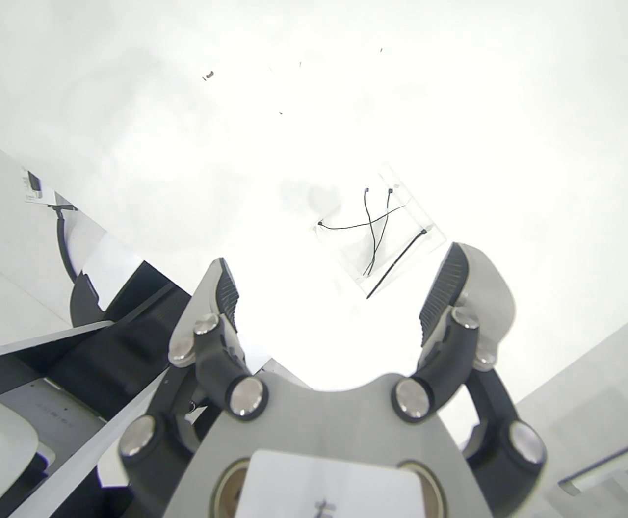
(1) From the camera, how far is the pale square sheet at <415, 202>, in cm?
Solution: 23.3 cm.
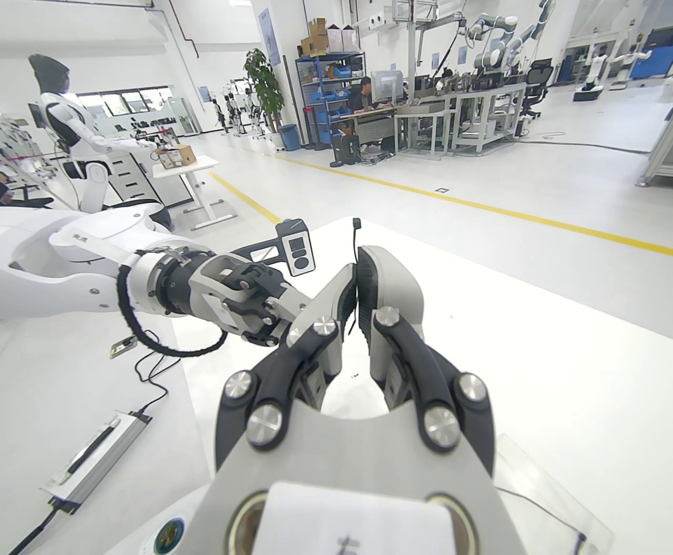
(2) From the camera, how far is point <391, 148>, in cm?
Solution: 420.2 cm.
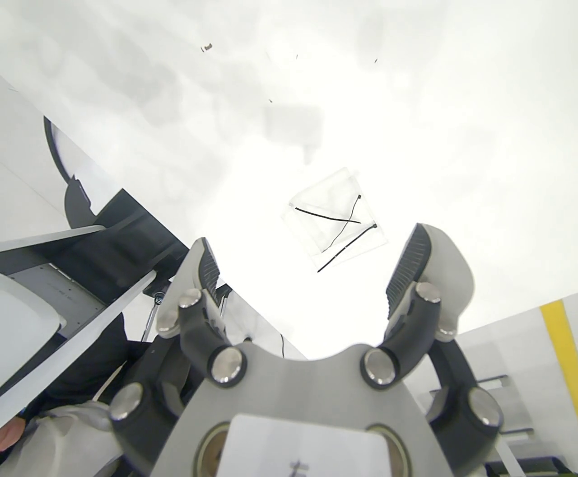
(3) From the camera, how far is point <360, 303>, in cm?
Solution: 32.4 cm.
